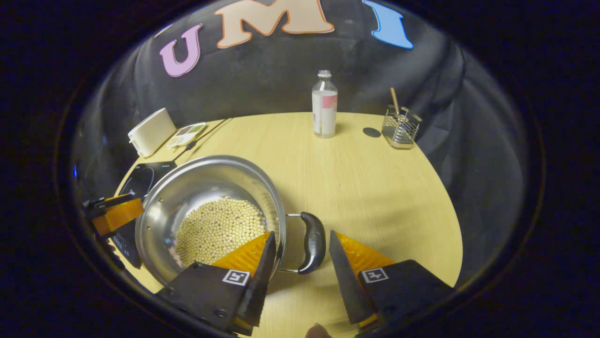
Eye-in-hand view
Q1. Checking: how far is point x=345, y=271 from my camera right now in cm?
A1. ~8.1 cm

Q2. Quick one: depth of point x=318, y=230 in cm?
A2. ~14.5 cm

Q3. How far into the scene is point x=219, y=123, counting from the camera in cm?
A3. ~52.1 cm

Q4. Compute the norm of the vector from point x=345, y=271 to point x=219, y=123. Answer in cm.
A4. ~64.9 cm

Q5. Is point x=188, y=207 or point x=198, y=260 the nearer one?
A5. point x=198, y=260

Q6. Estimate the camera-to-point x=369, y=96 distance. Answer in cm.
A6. ~42.5 cm

